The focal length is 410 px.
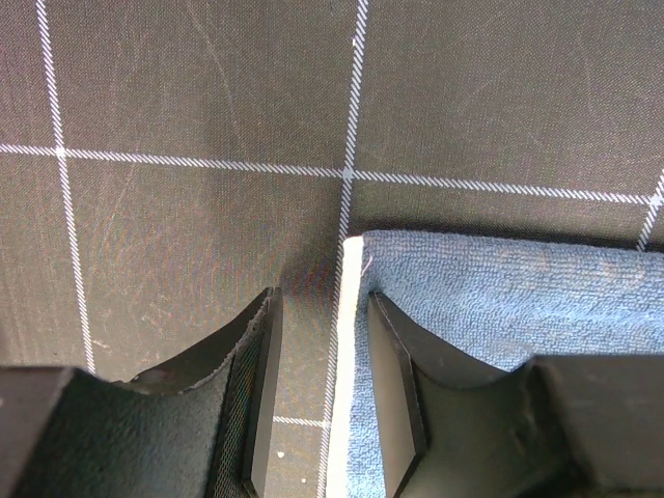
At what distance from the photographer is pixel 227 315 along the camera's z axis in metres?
0.162

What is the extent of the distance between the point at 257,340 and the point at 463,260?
7.7cm

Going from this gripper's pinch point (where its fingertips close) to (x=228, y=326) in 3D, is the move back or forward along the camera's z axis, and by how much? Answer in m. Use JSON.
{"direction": "back", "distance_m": 0.041}

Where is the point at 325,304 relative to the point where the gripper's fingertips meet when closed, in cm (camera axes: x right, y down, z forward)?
(0.0, 0.2, 0.8)

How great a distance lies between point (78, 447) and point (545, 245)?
14.4 centimetres

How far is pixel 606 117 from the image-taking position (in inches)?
5.05

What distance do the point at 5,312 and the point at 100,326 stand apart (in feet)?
0.136

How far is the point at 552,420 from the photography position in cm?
3.5

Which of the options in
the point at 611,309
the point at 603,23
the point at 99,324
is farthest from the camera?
the point at 99,324

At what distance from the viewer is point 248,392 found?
91 mm

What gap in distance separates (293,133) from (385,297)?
0.063m

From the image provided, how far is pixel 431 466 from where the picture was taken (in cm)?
6.8

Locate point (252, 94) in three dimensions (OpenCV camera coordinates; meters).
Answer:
(-0.027, -0.052, 0.135)

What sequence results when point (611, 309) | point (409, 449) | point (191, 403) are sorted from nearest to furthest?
point (191, 403) < point (409, 449) < point (611, 309)

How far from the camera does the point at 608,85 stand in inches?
4.94

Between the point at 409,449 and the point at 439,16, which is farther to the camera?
the point at 439,16

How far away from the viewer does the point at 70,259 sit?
160 mm

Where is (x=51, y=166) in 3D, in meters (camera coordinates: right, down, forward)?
(-0.104, -0.031, 0.148)

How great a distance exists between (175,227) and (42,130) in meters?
0.058

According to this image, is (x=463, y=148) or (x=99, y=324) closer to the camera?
(x=463, y=148)

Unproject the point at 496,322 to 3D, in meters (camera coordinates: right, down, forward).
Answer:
(0.060, 0.026, 0.150)

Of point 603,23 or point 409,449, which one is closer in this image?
point 409,449

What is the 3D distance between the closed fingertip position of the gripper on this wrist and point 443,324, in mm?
45

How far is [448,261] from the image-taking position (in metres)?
0.141

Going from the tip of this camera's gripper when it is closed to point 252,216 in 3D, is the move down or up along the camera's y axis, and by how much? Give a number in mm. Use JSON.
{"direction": "up", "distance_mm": 31}

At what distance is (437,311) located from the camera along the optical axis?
0.149m

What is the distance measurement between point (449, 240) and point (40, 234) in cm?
15.6
